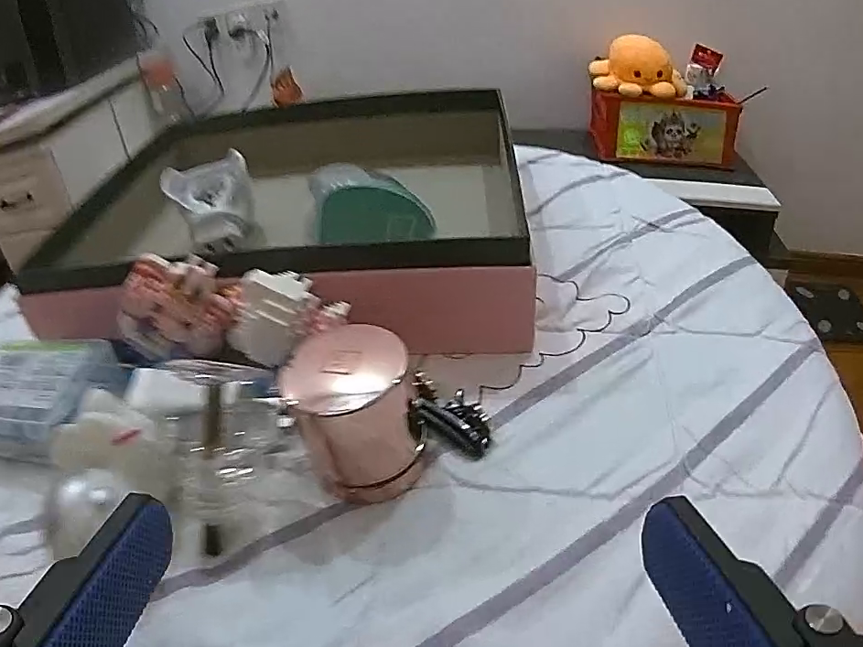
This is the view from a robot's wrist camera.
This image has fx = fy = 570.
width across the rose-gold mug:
0.038 metres
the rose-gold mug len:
0.066 metres
